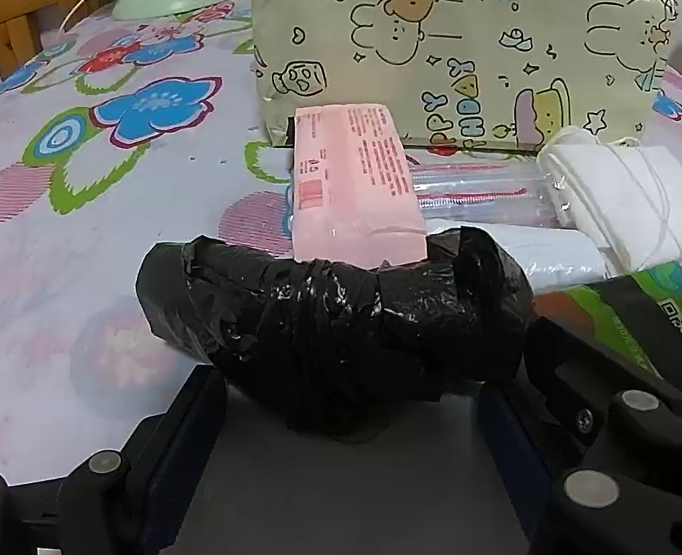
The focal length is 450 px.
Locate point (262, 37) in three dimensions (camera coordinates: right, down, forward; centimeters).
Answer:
(-3.2, -9.7, 16.3)

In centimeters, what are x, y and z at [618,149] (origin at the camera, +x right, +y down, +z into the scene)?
(12.4, -5.6, 16.8)

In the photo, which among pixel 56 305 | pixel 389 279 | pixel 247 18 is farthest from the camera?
pixel 247 18

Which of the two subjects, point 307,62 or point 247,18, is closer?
point 307,62

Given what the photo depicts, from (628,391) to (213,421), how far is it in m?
0.094

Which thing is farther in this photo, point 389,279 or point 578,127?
point 578,127

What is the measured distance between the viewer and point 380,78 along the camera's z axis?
0.578ft

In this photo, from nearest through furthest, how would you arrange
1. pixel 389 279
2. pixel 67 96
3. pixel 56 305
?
pixel 389 279 → pixel 56 305 → pixel 67 96

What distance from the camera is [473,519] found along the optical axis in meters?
0.099

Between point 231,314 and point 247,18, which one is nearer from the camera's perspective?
point 231,314

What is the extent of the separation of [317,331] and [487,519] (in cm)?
6.6

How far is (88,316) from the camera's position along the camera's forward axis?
0.142 metres

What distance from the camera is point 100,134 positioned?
0.228 m

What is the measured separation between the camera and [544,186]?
0.170 meters

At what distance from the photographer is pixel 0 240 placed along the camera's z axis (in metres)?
0.169

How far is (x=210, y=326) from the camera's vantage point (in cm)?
10.0

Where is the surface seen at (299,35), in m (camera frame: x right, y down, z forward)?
(-0.017, -0.095, 0.160)

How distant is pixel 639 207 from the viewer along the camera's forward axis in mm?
148

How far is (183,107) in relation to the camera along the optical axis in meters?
0.244

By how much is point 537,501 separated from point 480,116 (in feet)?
0.555

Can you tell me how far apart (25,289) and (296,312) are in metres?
0.131

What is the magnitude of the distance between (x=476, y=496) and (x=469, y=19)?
16.9 centimetres
